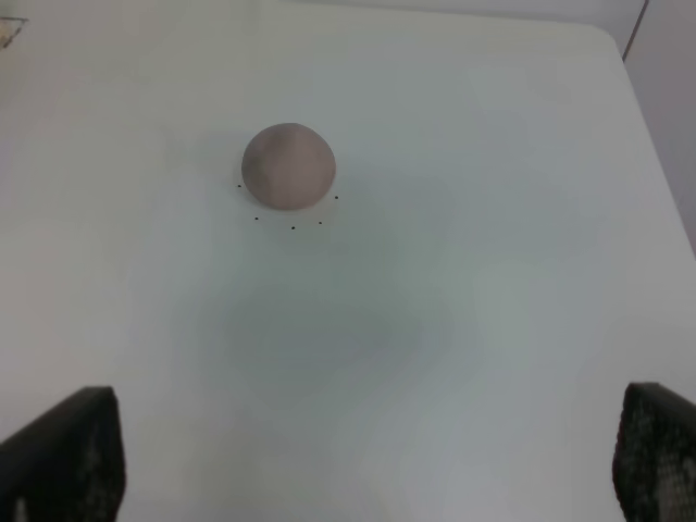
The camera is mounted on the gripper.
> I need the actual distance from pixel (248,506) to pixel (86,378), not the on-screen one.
12.9 centimetres
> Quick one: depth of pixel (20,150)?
52.9 centimetres
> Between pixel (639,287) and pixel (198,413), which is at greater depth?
pixel (639,287)
